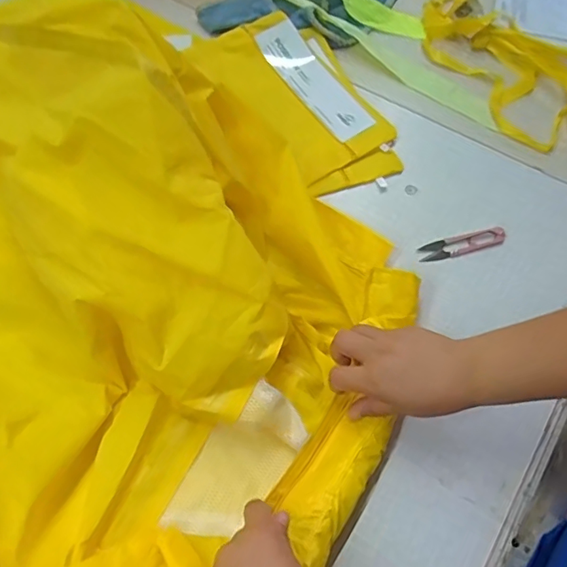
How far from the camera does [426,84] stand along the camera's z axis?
728 mm

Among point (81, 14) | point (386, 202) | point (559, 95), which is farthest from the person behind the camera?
point (559, 95)

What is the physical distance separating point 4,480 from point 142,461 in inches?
4.60

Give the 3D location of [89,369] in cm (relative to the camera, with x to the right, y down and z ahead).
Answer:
(-19.2, 8.5, 50.5)

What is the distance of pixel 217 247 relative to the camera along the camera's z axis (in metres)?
0.455

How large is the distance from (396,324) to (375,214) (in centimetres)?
16.3

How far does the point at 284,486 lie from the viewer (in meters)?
0.472

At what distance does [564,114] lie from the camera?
0.703 m

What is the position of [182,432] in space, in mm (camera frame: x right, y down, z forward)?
(-99, 147, 503)

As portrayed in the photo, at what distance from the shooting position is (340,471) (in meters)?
0.457

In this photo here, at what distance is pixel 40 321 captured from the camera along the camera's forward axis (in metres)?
0.535

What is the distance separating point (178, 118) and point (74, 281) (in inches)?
6.94

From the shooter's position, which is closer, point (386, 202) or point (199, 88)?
point (199, 88)

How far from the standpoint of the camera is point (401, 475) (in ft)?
1.613

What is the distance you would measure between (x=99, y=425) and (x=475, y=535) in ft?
1.212

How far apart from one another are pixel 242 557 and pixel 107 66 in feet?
1.488

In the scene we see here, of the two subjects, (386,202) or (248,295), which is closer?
(248,295)

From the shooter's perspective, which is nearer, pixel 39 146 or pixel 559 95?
pixel 39 146

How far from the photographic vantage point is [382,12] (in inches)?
30.38

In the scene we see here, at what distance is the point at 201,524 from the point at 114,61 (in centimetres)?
44.4

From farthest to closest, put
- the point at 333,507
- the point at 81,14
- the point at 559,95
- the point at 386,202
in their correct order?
1. the point at 559,95
2. the point at 386,202
3. the point at 81,14
4. the point at 333,507

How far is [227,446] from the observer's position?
50.7 cm

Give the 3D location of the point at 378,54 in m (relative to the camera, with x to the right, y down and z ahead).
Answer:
(0.136, -0.327, 0.731)
